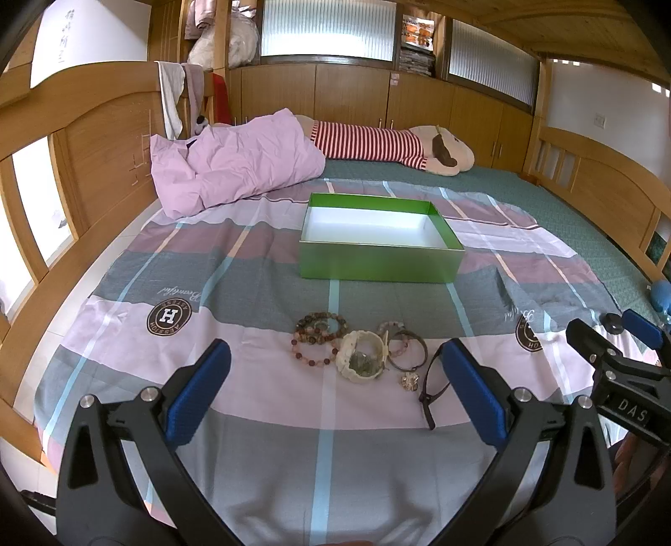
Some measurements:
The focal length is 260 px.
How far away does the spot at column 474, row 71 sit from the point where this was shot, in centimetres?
101.6 centimetres.
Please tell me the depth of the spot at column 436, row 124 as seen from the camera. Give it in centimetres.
120.3 centimetres.
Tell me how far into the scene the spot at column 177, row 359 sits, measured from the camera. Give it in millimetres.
276 millimetres.
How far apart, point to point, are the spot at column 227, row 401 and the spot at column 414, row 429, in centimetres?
21.1 centimetres.
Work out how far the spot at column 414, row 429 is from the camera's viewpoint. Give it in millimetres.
233 millimetres.
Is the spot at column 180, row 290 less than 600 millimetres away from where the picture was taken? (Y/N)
Y.
